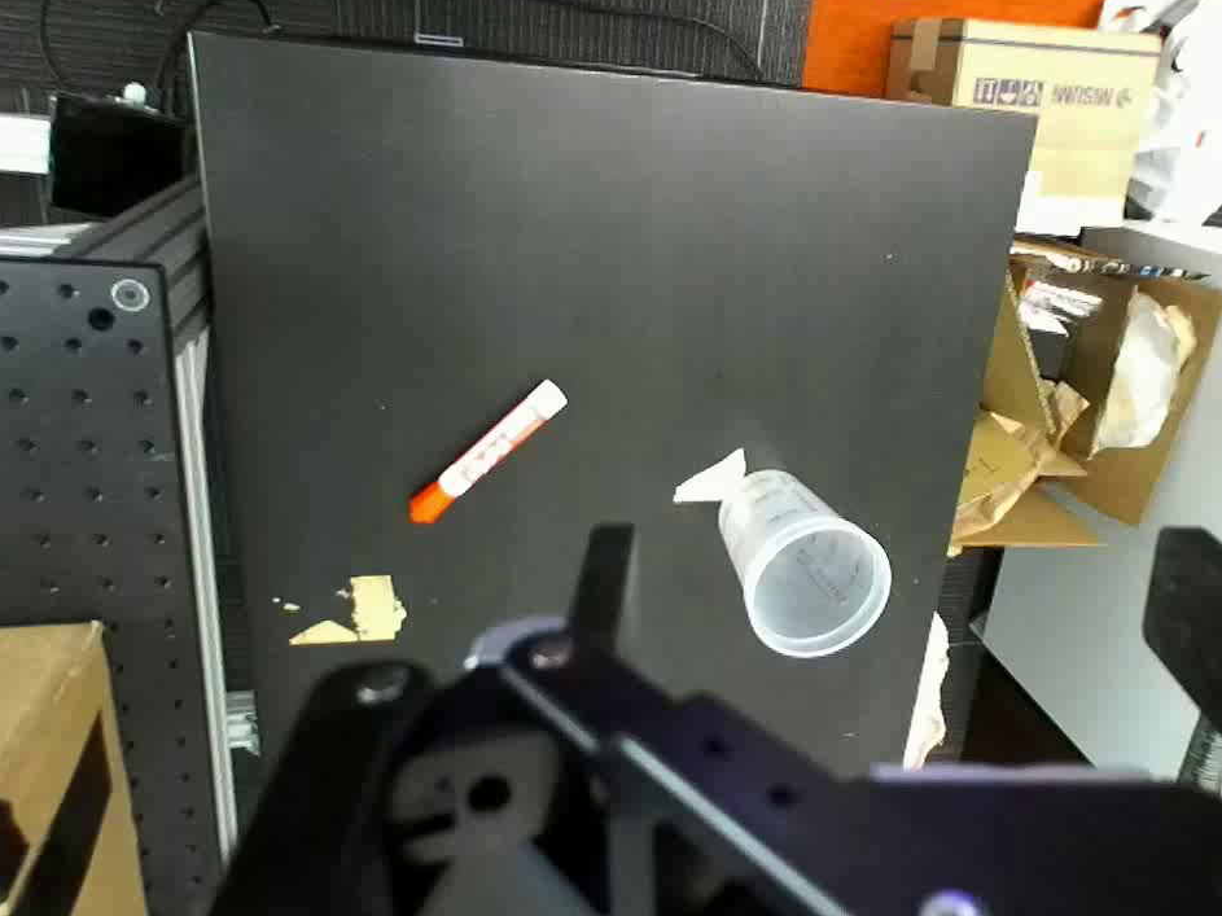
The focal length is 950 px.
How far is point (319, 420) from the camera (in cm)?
57.6
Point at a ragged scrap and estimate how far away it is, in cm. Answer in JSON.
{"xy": [376, 610], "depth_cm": 63.7}
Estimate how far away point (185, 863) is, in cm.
57.4
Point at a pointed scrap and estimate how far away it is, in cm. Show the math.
Pixel: (712, 481)
Edge pixels: (680, 503), (745, 464)
Size in pixels = sqrt((745 - 680)**2 + (503 - 464)**2) = 76 px
True size ~ 5.4 cm
Distance = focal length * true size / size in pixels = 950 * 5.4 / 76 = 67.5 cm
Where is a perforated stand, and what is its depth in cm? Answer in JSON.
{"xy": [31, 419], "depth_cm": 44.7}
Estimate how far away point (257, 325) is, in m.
0.544
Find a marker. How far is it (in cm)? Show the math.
Pixel: (486, 452)
Edge pixels: (410, 520), (559, 389)
Size in pixels = sqrt((559 - 410)**2 + (520 - 389)**2) = 198 px
True size ~ 12.8 cm
Distance = focal length * true size / size in pixels = 950 * 12.8 / 198 = 61.4 cm
